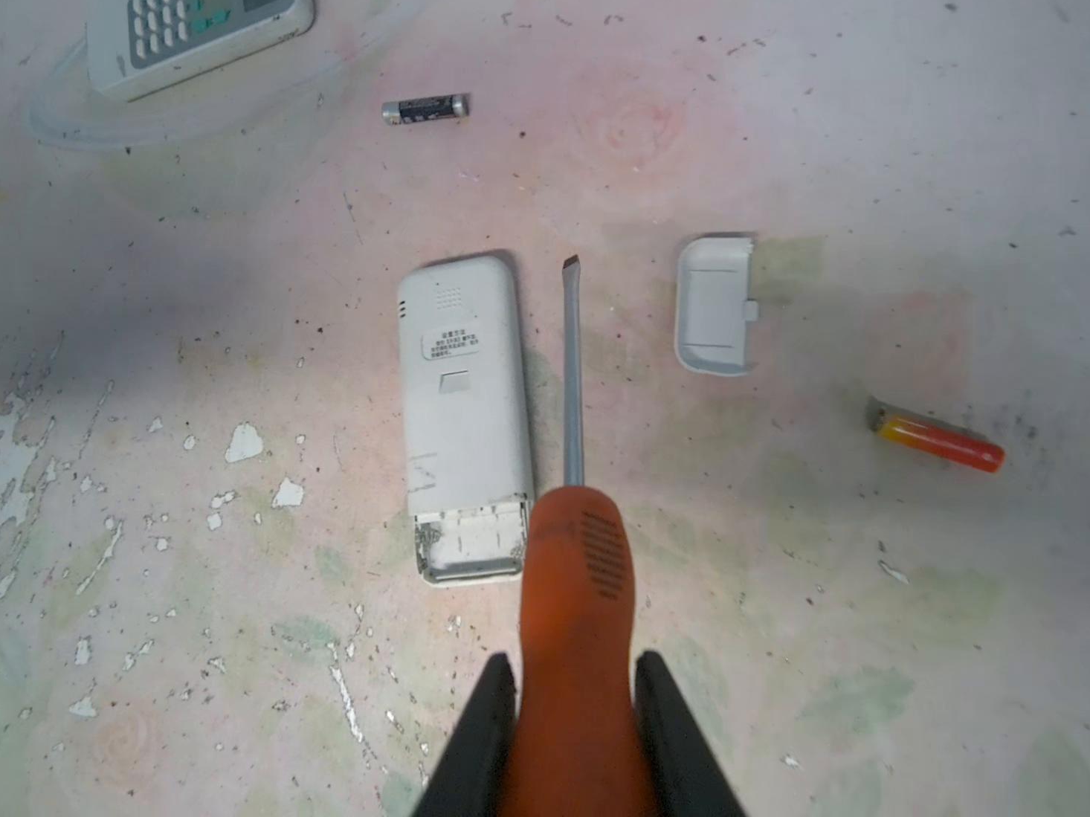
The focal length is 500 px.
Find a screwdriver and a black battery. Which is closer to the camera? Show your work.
Screwdriver: pixel (572, 388), depth: about 21.5 cm
Black battery: pixel (424, 109), depth: about 25.2 cm
Compare the depths: 21.5 < 25.2
Closer: screwdriver
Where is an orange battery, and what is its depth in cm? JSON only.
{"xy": [940, 438], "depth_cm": 19.2}
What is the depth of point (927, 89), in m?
0.220
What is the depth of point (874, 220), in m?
0.216
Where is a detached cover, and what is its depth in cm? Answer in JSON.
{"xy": [714, 306], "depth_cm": 22.1}
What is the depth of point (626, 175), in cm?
23.8
